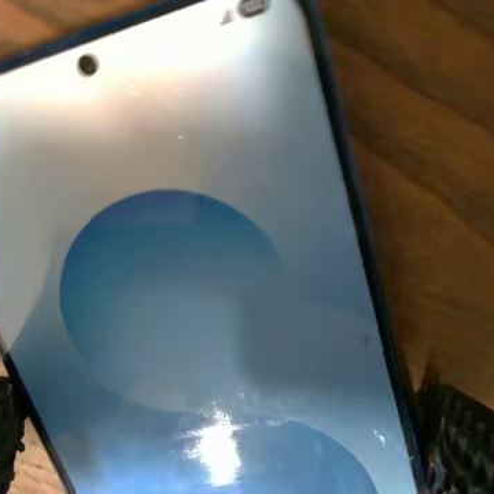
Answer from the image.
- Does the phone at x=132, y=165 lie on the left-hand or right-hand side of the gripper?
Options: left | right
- left
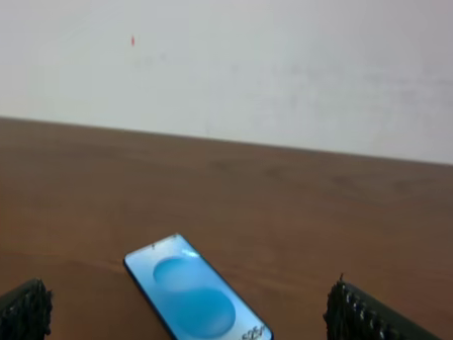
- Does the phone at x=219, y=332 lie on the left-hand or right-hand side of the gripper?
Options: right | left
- right
